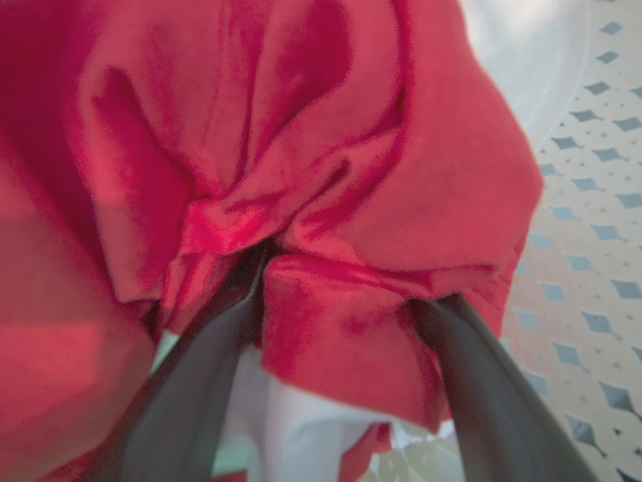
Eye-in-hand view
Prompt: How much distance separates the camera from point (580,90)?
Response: 13.3cm

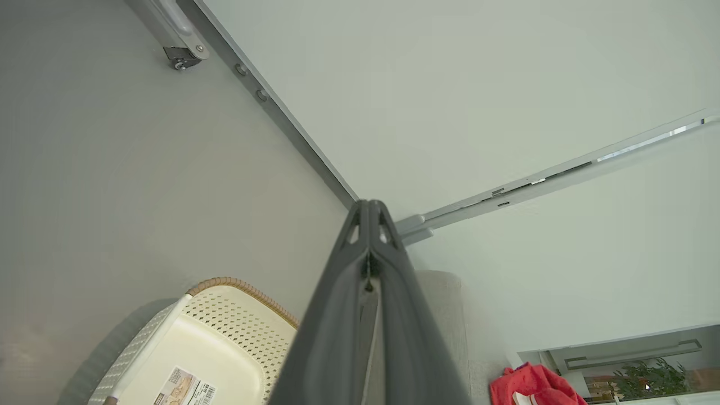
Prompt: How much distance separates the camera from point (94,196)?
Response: 41.7cm

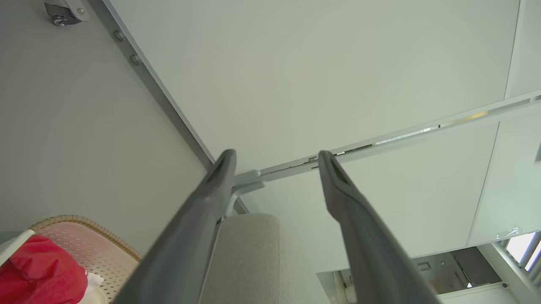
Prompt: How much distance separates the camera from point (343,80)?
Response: 69.9cm

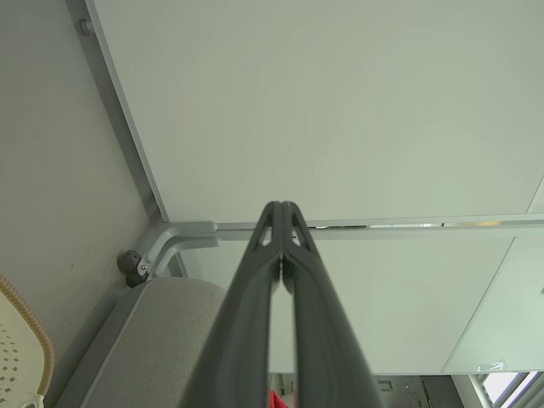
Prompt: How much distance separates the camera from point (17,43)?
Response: 49.0cm

